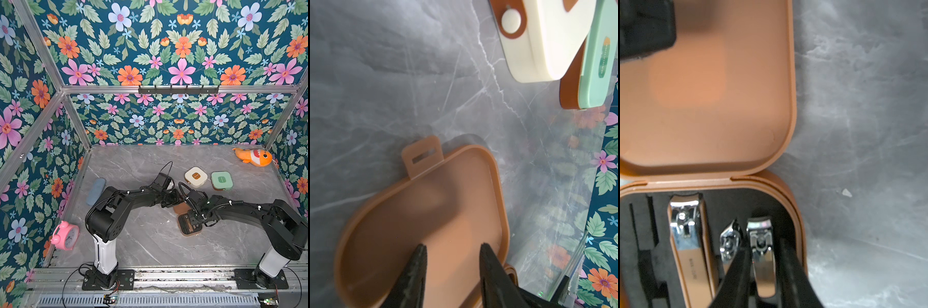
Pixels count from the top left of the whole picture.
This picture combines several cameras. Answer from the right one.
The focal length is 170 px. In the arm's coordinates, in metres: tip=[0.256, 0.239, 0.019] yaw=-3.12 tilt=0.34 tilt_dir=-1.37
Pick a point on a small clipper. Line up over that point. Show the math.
Small clipper: pixel (762, 266)
Spot straight below the gripper: (757, 249)
Gap right in the picture ≈ 0.003 m
Gap up in the picture ≈ -0.003 m
Picture right, in the arm's axes = (cos(yaw), sin(yaw)) = (cos(-3.12), sin(-3.12)) = (-1.000, -0.022)
Picture up, in the arm's axes = (-sin(yaw), cos(yaw)) = (0.022, -1.000)
Move = gap right × picture right + gap up × picture up = 0.003 × (-1.000, -0.022) + (-0.003) × (0.022, -1.000) = (-0.003, 0.003) m
Goal = tip + move = (0.256, 0.239) + (-0.003, 0.003) = (0.253, 0.242) m
Length of the move = √((-0.003)² + 0.003²) = 0.004 m
Lined up before the move (within 0.02 m)? 0.004 < 0.02, so yes
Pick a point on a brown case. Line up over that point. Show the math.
Brown case: pixel (692, 128)
Spot straight below the gripper: (757, 249)
Gap right in the picture ≈ -0.036 m
Gap up in the picture ≈ 0.061 m
Picture right, in the arm's axes = (cos(yaw), sin(yaw)) = (cos(-3.12), sin(-3.12)) = (-1.000, -0.022)
Picture up, in the arm's axes = (-sin(yaw), cos(yaw)) = (0.022, -1.000)
Move = gap right × picture right + gap up × picture up = -0.036 × (-1.000, -0.022) + 0.061 × (0.022, -1.000) = (0.037, -0.060) m
Goal = tip + move = (0.256, 0.239) + (0.037, -0.060) = (0.293, 0.179) m
Length of the move = √(0.037² + (-0.060)²) = 0.070 m
Lined up before the move (within 0.02 m)? 0.070 ≥ 0.02, so no
